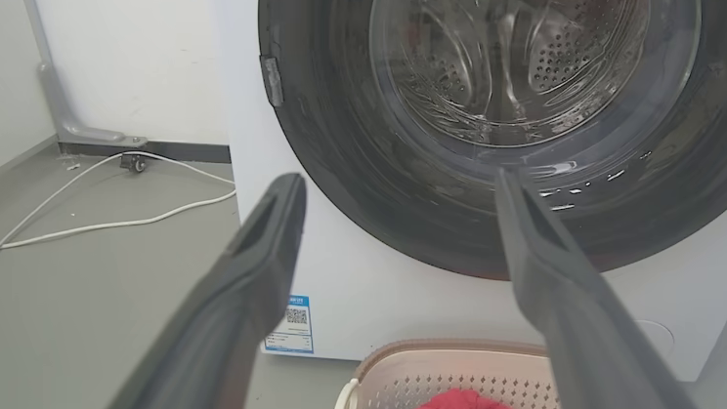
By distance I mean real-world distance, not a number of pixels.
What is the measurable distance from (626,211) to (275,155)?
0.370m

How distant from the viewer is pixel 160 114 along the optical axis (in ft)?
3.972

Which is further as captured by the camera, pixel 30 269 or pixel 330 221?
pixel 30 269

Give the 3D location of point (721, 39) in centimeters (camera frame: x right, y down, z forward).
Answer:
(30.9, -14.1, 36.3)

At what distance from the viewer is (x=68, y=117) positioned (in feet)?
4.069

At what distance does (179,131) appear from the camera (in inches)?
48.41

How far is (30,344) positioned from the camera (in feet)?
2.624

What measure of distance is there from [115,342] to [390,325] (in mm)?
438

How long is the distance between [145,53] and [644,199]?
1086 millimetres

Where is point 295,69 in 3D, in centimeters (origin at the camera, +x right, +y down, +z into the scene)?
(-6.2, -12.5, 44.1)

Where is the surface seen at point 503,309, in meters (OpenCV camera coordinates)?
(0.176, 0.133, 0.602)

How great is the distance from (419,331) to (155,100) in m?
0.894

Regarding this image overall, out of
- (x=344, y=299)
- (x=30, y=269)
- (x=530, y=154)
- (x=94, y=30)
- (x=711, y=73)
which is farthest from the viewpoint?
(x=94, y=30)

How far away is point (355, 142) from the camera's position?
1.567 feet

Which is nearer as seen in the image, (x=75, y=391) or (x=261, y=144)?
(x=261, y=144)

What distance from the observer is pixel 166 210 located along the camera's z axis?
108.8 cm

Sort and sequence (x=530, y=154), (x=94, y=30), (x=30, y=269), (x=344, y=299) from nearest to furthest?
(x=530, y=154), (x=344, y=299), (x=30, y=269), (x=94, y=30)

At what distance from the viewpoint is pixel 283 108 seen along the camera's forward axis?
46.4cm

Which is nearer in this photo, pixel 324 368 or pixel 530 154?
pixel 530 154

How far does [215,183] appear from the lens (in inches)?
46.37

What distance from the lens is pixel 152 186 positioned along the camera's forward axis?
1.173 metres

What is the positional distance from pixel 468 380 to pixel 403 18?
0.419m

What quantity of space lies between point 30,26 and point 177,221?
56.9cm
